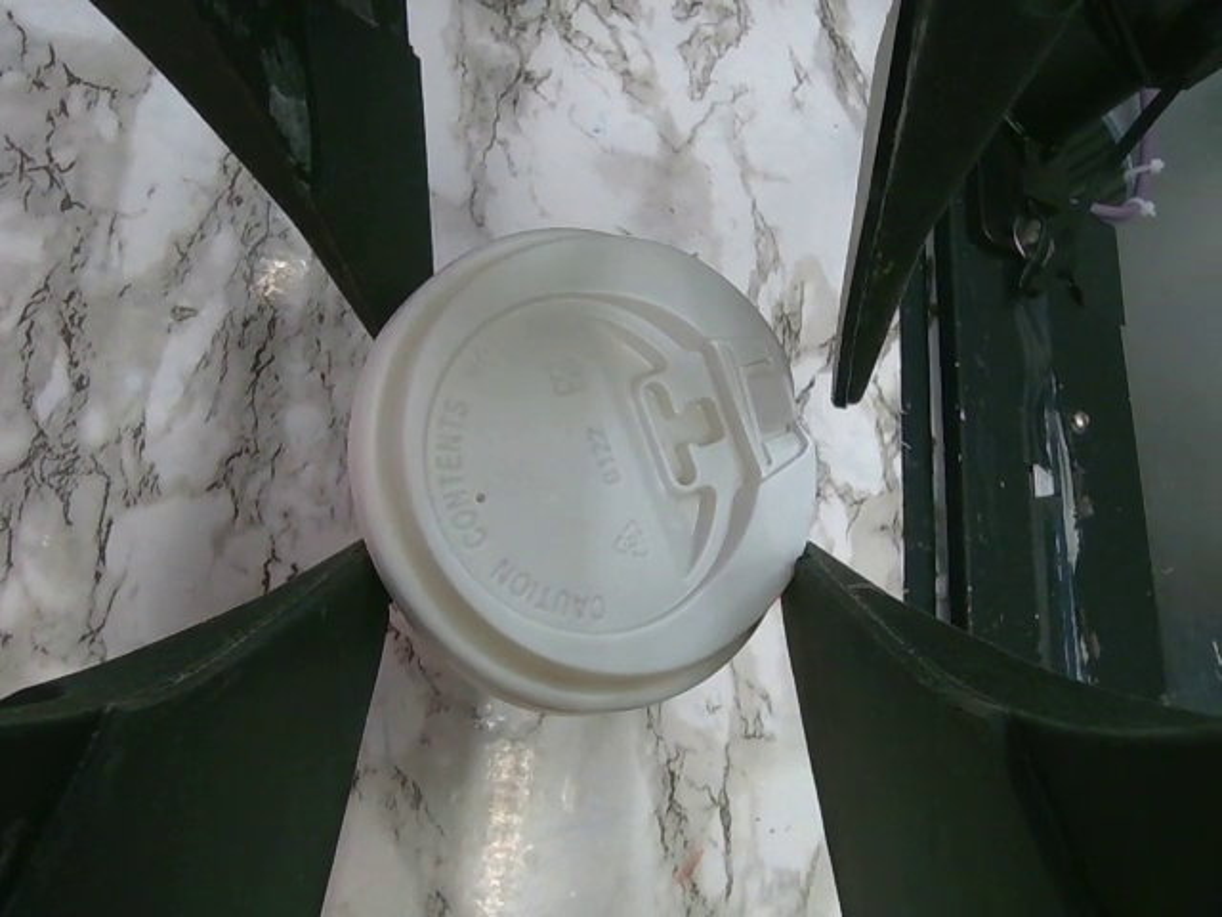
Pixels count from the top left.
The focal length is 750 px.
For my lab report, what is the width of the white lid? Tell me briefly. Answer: The white lid is approximately 8.0 centimeters in width.
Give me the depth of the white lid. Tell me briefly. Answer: The white lid has a depth from the camera of 12.8 centimeters.
